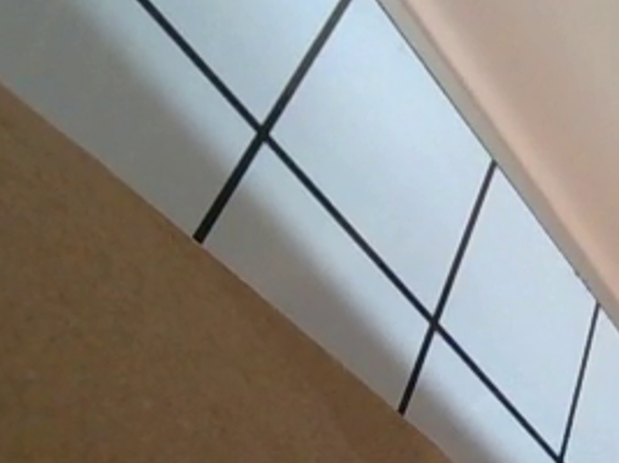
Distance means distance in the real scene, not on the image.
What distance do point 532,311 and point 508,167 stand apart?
0.069 metres

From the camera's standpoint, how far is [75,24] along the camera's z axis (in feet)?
0.913

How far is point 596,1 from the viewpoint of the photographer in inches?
15.34

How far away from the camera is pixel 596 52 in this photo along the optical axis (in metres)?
0.405

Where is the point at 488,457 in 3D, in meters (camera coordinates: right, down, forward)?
(0.071, 0.091, 0.357)

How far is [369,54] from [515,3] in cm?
7.9

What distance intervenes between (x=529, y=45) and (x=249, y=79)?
0.154m

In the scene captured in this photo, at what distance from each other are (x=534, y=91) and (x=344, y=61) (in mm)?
114

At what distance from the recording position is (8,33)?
262 millimetres

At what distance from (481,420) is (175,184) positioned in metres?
0.157

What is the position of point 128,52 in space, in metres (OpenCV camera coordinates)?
(-0.051, -0.051, 0.289)

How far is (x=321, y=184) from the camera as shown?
332mm

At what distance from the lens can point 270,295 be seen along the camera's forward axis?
0.984 feet

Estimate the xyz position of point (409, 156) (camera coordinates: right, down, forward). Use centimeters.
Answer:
(4.1, -3.0, 37.3)

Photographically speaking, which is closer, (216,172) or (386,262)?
(216,172)

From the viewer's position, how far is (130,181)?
0.276m

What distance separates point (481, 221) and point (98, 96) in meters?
0.181

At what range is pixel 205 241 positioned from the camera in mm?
288

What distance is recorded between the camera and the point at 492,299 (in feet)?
1.275
